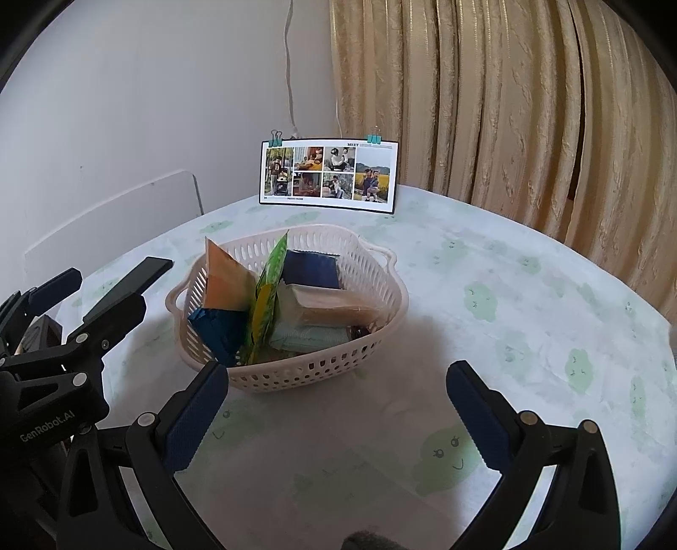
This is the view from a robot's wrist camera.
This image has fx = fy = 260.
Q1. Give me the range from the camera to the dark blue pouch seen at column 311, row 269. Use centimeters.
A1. 23 cm

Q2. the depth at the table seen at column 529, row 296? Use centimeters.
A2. 28 cm

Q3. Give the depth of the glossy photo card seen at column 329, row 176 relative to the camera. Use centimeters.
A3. 48 cm

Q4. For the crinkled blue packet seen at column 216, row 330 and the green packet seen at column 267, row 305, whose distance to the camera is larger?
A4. The crinkled blue packet

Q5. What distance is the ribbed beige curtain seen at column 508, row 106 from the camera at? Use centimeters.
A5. 56 cm

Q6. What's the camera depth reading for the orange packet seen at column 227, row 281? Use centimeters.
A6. 16 cm

